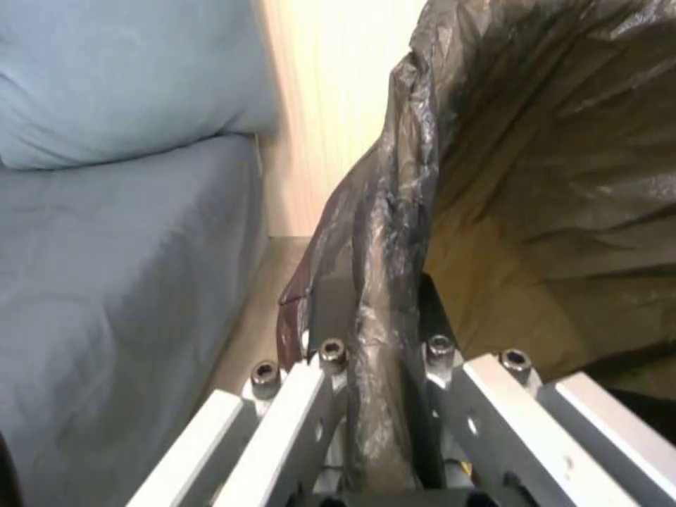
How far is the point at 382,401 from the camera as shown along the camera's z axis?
3.62 inches

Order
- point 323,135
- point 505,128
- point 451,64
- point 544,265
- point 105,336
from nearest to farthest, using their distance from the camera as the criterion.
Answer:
point 451,64, point 505,128, point 544,265, point 105,336, point 323,135

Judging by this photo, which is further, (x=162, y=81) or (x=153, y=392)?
(x=162, y=81)

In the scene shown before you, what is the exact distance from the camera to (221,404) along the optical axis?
9.1cm

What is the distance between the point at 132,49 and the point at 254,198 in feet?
1.02

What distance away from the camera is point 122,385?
16.21 inches

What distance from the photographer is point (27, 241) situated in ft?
1.73

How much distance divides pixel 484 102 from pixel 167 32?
2.183ft

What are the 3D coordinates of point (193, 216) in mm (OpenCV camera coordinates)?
(-239, -54, 574)

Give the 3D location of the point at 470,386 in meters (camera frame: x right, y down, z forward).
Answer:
(0.033, 0.024, 0.087)

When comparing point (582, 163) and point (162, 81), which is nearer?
point (582, 163)

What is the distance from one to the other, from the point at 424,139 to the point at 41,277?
1.768 feet

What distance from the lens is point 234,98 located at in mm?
711

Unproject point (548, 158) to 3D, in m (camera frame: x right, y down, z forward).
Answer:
(0.115, -0.042, 0.189)

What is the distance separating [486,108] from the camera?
0.531 feet

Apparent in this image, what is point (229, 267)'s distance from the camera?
65.9 cm

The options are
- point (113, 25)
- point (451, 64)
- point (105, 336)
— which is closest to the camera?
point (451, 64)

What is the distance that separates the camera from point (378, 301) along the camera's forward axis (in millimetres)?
106

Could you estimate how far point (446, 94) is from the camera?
12.5 cm

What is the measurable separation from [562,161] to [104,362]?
0.46 meters

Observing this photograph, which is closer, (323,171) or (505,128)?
(505,128)

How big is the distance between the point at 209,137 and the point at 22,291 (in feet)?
1.31

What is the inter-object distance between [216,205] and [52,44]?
39.0cm
